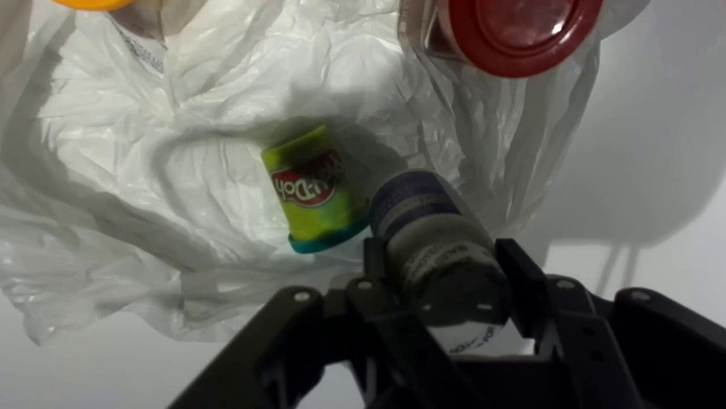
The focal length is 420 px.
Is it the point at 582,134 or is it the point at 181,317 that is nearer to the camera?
the point at 181,317

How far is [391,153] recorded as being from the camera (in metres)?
0.24

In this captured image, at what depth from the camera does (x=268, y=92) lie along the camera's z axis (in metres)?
0.22

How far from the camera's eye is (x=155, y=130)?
0.741 ft

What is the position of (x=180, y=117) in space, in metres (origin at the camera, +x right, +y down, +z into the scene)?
(-0.097, -0.047, 0.219)

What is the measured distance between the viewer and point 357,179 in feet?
0.73

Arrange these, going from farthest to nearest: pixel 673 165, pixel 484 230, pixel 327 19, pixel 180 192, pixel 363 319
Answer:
1. pixel 673 165
2. pixel 180 192
3. pixel 327 19
4. pixel 484 230
5. pixel 363 319

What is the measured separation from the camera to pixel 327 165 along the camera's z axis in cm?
20.6

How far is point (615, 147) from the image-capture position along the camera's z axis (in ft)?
0.84

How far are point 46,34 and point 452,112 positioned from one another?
8.00 inches

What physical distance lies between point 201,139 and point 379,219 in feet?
0.38

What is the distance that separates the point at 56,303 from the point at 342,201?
0.14m

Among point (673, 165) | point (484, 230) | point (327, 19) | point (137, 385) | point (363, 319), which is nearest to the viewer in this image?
point (363, 319)

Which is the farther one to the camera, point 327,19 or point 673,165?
point 673,165

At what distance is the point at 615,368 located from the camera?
0.08m

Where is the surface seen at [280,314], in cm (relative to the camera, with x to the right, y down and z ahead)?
(-2.2, 2.8, 10.9)

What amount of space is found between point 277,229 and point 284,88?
84 millimetres

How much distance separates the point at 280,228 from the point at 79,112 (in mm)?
121

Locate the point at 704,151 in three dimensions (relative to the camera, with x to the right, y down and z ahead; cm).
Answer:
(21.3, -3.4, 26.1)

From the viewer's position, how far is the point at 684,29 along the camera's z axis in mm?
226

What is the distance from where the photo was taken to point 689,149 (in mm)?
259

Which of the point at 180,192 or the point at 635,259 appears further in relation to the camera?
the point at 635,259

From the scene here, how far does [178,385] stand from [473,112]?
0.30 meters
